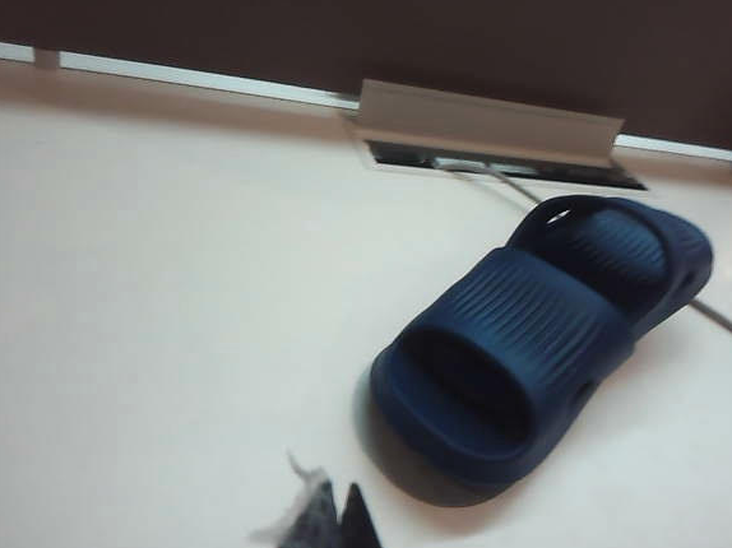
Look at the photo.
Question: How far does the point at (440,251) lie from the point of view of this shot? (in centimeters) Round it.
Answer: ~49cm

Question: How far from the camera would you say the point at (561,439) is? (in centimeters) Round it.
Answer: ~33cm

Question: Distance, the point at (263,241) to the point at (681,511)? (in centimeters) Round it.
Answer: ~33cm

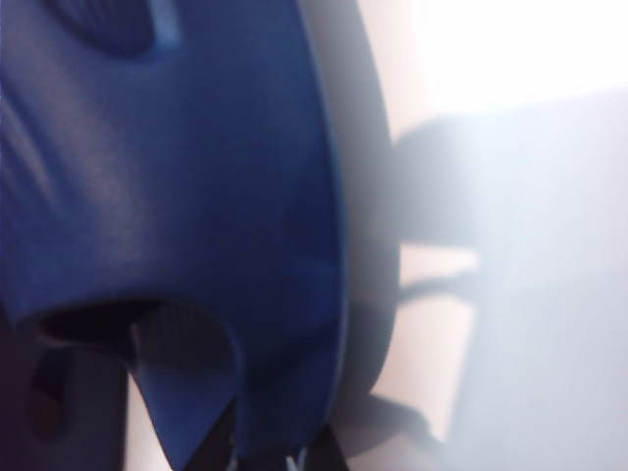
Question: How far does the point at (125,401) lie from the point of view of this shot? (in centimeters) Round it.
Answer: ~19cm

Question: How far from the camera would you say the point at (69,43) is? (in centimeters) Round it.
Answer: ~7cm

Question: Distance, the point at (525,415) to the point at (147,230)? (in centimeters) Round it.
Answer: ~7cm

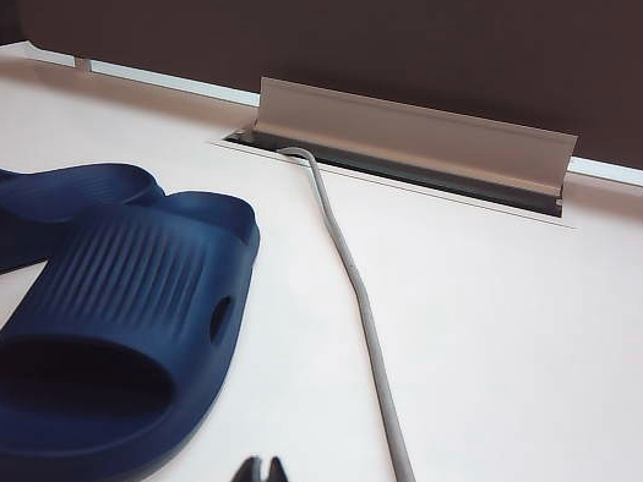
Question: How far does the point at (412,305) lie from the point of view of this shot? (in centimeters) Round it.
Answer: ~39cm

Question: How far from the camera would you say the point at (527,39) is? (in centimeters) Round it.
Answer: ~59cm

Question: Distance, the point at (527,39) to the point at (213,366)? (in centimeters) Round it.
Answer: ~49cm

